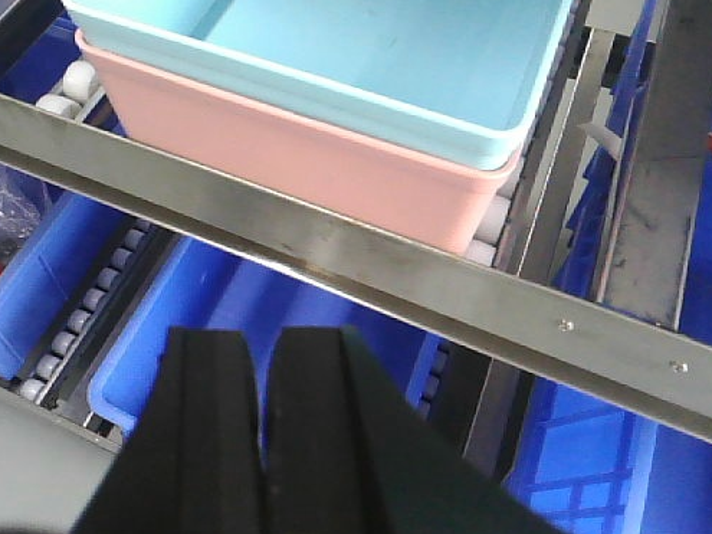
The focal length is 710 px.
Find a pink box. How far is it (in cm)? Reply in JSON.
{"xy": [419, 196], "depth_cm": 35.1}
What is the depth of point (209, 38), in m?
0.463
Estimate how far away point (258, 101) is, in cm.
35.1
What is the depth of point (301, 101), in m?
0.334
